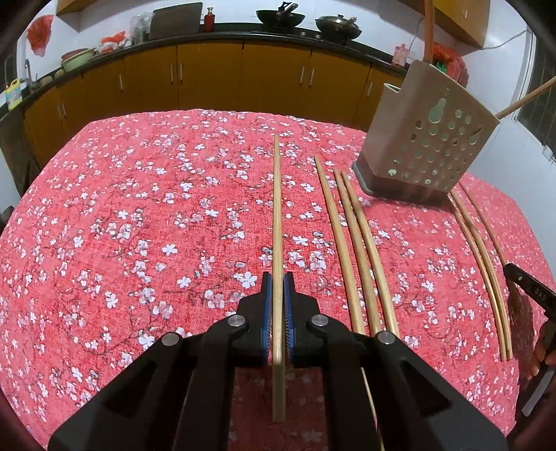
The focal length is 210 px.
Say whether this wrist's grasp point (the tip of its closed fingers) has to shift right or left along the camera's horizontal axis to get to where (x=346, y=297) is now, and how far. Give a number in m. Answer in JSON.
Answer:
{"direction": "right", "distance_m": 0.046}

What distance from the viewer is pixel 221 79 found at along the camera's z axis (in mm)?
992

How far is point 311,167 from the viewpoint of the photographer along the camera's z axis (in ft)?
0.71

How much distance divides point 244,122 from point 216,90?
106.6 centimetres

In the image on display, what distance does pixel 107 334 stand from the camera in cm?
8.7

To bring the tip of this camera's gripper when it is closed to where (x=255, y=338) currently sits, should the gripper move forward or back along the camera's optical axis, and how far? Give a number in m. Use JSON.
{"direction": "back", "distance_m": 0.062}

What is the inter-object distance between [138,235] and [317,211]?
5.68 inches

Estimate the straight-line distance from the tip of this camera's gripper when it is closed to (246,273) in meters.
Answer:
0.02

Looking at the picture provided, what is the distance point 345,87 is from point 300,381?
4.589 feet

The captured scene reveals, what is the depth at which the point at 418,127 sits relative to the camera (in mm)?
140

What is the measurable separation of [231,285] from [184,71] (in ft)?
4.31

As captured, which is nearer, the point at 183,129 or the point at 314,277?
the point at 314,277

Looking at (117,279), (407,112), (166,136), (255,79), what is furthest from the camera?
(255,79)

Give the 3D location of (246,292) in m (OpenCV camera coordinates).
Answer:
(-0.018, 0.041, 0.123)

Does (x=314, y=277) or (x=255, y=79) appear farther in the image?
(x=255, y=79)

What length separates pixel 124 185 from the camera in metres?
0.17

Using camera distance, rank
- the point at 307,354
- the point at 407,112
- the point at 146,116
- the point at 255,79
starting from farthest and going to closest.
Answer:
1. the point at 255,79
2. the point at 146,116
3. the point at 407,112
4. the point at 307,354

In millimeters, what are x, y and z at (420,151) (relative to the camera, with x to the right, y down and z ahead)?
(134, -70, 160)

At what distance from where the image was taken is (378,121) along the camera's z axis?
0.573 feet

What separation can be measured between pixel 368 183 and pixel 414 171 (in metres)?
0.05

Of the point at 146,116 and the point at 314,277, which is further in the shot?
the point at 146,116

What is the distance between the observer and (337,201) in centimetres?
19.0

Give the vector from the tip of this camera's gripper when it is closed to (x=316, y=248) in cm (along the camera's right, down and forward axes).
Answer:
(2.8, -1.8, 2.2)

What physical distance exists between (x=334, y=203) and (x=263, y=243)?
0.08 meters

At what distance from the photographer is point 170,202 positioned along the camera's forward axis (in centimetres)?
16.0

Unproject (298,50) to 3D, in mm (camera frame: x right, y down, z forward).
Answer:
(117, -965, 887)

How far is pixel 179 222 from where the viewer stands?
0.15 metres
